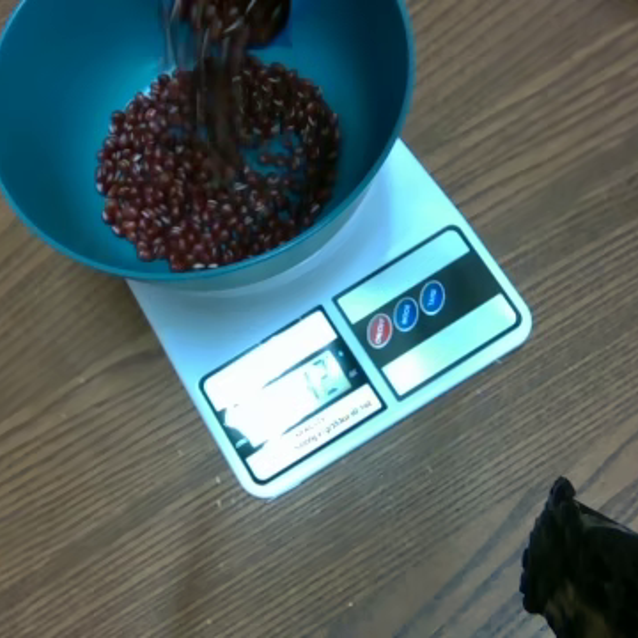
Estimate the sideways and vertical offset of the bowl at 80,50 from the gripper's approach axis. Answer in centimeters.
left by 8.5 cm, up by 6.8 cm
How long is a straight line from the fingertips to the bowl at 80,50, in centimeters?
24.4 cm
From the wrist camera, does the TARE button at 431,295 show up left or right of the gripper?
right
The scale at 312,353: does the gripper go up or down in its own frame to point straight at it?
down
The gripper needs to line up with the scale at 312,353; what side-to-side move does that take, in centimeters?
right by 2.2 cm
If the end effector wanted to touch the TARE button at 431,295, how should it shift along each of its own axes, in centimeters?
right by 7.6 cm, down by 3.3 cm, forward by 17.2 cm
